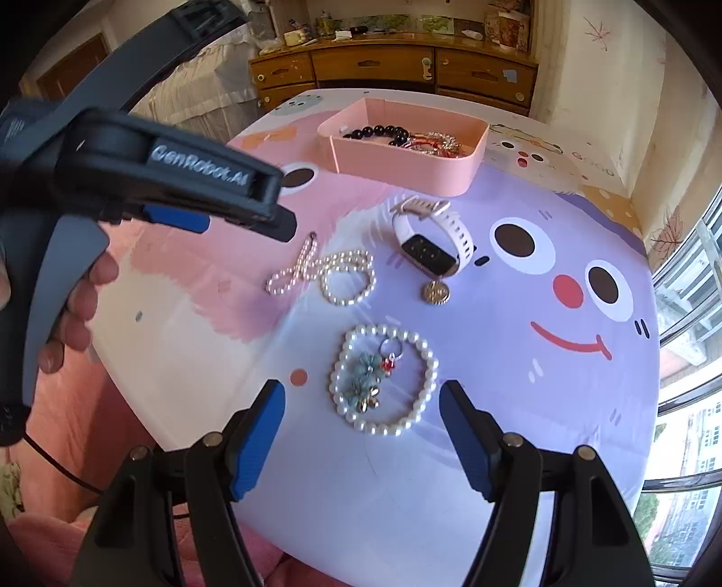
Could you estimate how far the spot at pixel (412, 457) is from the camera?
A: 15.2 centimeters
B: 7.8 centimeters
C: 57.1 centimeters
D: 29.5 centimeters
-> A: 15.2 centimeters
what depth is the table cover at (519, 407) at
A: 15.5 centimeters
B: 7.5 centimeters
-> A: 15.5 centimeters
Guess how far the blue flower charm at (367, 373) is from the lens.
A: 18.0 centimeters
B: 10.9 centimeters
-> A: 18.0 centimeters
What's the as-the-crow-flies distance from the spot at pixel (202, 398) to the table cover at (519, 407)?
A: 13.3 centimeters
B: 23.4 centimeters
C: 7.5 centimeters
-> B: 23.4 centimeters
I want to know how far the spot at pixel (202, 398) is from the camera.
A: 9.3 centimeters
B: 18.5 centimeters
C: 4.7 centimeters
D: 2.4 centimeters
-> B: 18.5 centimeters
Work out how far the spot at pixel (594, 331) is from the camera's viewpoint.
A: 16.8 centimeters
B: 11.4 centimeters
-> A: 16.8 centimeters
